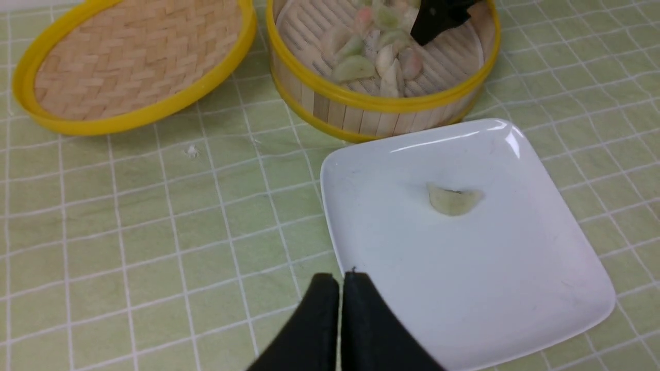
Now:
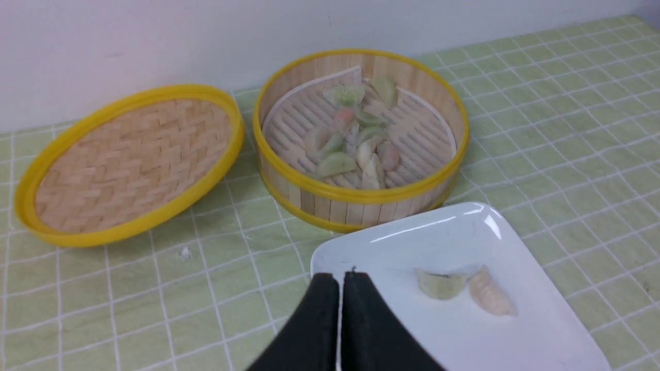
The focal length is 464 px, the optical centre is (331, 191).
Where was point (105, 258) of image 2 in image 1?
[108, 150]
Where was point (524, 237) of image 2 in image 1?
[543, 159]
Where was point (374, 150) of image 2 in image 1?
[396, 56]
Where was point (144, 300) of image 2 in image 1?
[149, 195]
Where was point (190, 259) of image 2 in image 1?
[196, 158]
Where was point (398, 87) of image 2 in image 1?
out of view
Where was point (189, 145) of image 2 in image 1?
[197, 37]
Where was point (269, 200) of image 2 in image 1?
[280, 103]
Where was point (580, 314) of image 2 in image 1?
[591, 239]
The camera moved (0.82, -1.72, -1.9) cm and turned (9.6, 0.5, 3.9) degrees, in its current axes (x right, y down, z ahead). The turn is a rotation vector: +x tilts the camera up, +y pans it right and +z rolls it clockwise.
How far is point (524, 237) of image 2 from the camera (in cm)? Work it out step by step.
In image 1: (543, 159)
Lens distortion: small
With the camera's turn undone = (543, 159) rotated by (-9.6, -0.5, -3.9) degrees = (538, 223)
Shift in x = 538 - 524 = 14 px
Pixels from centre = 538 - 331 = 207 px
Depth = (focal length * move right - pixels from centre * move ahead) / shift = (464 * 0.82 - 207 * (-1.9)) / 14 = (380.48 - (-393.3)) / 14 = 773.78 / 14 = 55.3 cm
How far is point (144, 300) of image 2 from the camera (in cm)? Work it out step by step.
In image 1: (149, 195)
Lens distortion: small
With the camera's turn undone = (149, 195) rotated by (-9.6, -0.5, -3.9) degrees = (144, 287)
Shift in y = 287 - 300 = -13 px
Pixels from centre = 287 - 191 = 96 px
Depth = (focal length * move down - pixels from centre * move ahead) / shift = (464 * (-1.72) - 96 * (-1.9)) / (-13) = (-798.08 - (-182.4)) / (-13) = -615.68 / (-13) = 47.4 cm
